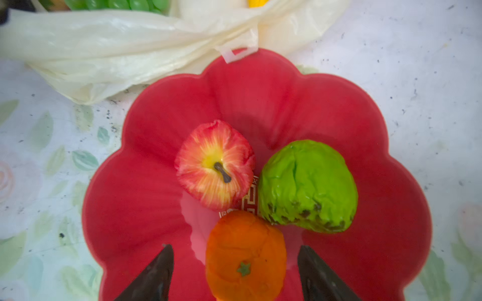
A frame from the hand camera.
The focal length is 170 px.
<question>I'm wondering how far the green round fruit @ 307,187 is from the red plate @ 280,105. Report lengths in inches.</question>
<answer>3.4in</answer>
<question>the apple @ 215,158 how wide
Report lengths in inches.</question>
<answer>2.2in</answer>
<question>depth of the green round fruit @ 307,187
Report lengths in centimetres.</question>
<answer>10.7cm</answer>
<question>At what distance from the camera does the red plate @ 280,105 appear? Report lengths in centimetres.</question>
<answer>16.4cm</answer>
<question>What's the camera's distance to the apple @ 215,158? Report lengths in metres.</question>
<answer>0.120m</answer>
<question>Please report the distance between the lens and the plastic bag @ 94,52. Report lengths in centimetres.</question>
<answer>13.4cm</answer>
